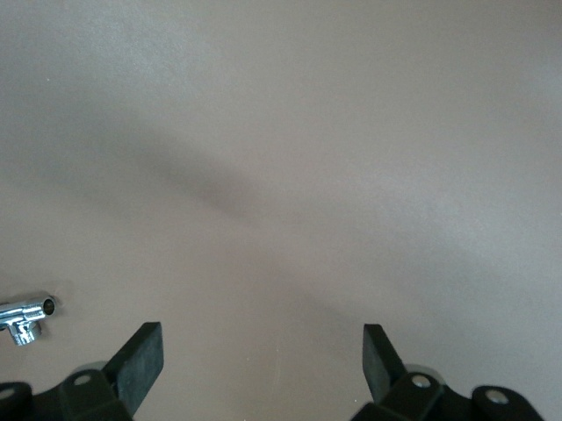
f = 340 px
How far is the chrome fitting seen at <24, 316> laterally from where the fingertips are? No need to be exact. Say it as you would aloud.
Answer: left twenty-two centimetres
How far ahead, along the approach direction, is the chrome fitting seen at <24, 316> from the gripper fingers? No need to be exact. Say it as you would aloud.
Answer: thirteen centimetres
